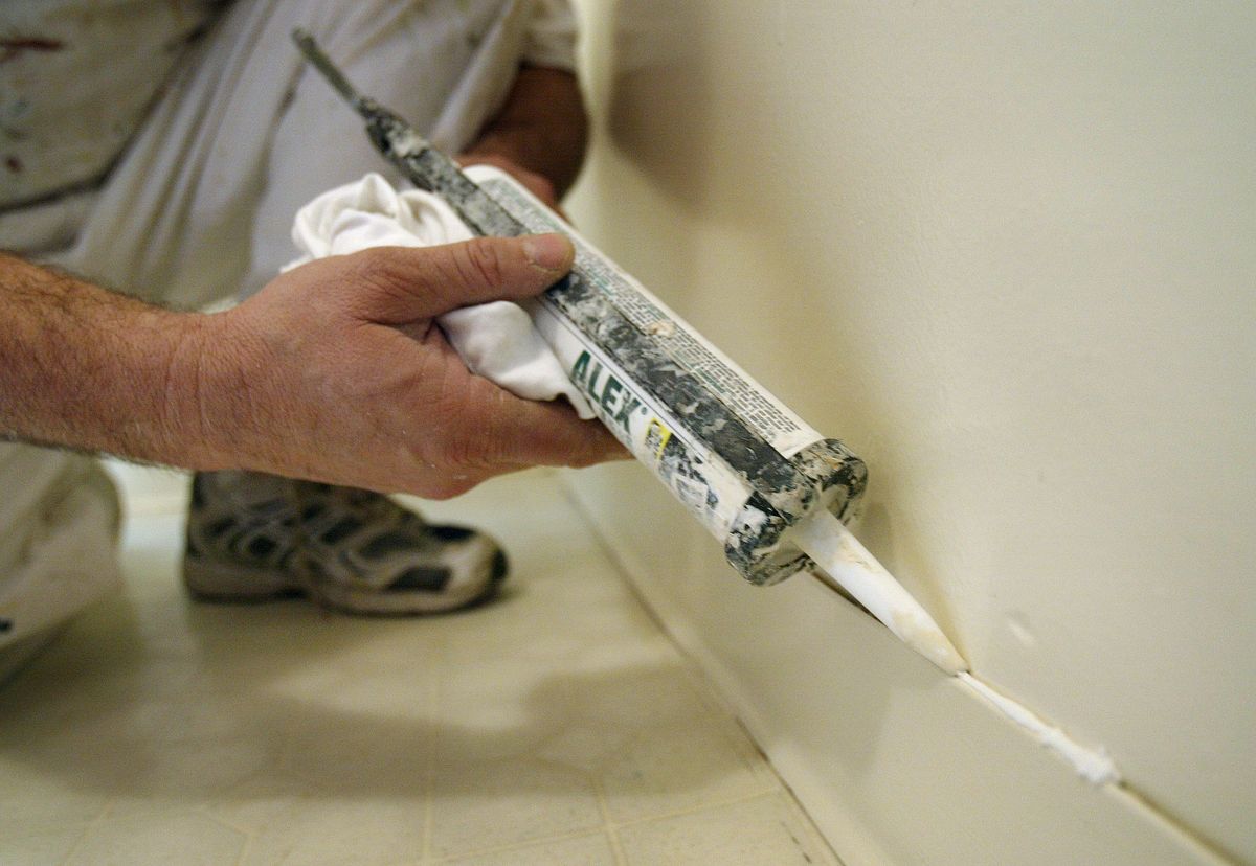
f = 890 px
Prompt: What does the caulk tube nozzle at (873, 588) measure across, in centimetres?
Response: 1.5 centimetres

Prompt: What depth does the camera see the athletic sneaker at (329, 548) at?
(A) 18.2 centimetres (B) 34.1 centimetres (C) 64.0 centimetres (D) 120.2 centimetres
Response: C

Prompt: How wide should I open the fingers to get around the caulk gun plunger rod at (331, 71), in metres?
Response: 0.008 metres

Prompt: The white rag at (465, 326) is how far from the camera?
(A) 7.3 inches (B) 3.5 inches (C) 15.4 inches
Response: C

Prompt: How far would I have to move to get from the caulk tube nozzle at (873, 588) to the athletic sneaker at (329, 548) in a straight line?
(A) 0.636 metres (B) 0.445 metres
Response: B

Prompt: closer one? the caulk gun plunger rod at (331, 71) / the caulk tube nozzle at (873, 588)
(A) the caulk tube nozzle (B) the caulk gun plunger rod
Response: A

